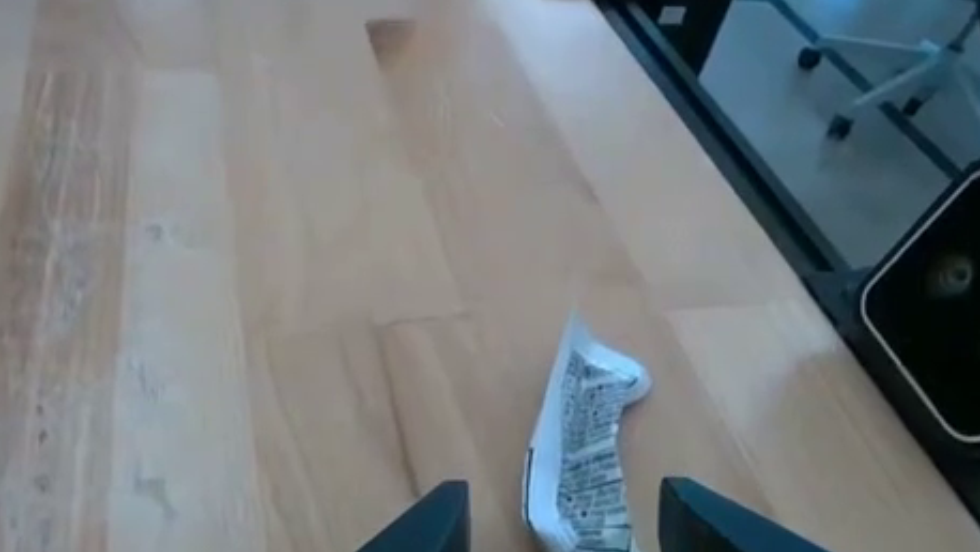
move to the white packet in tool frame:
right by 0.00 metres, down by 0.01 metres, forward by 0.01 metres
